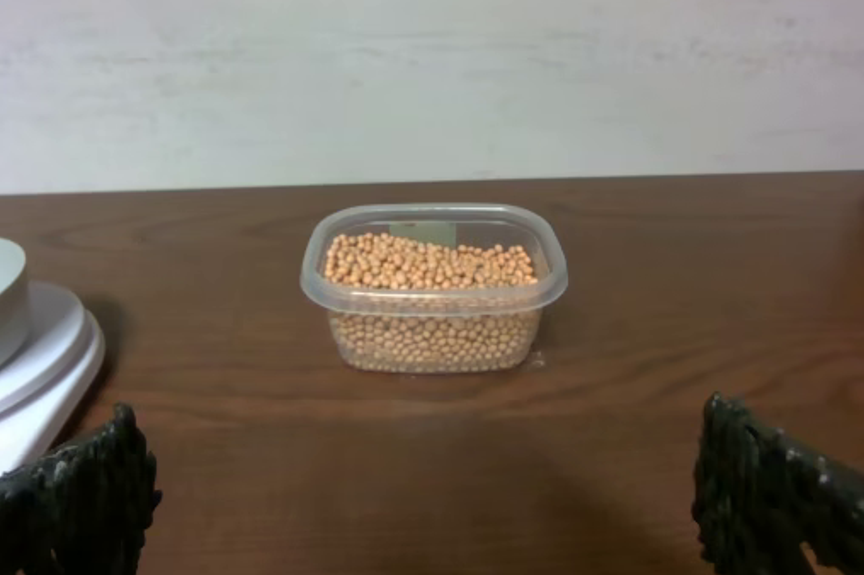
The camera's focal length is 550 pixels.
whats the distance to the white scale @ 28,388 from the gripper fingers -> approx 29.7 centimetres
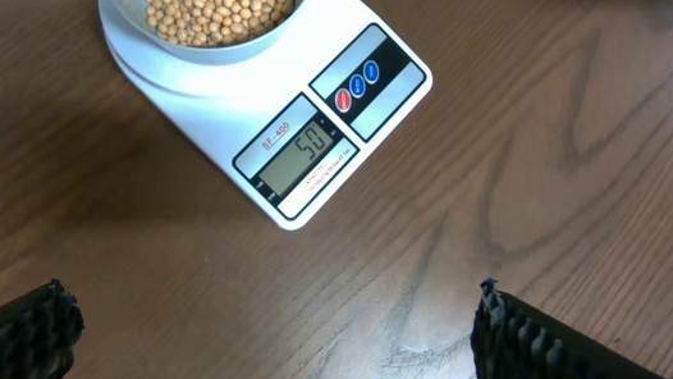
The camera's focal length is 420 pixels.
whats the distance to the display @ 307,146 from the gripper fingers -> approx 18.4 centimetres
